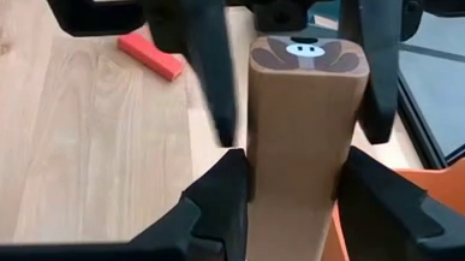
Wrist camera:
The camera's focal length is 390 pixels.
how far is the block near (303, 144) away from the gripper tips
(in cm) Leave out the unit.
1.8
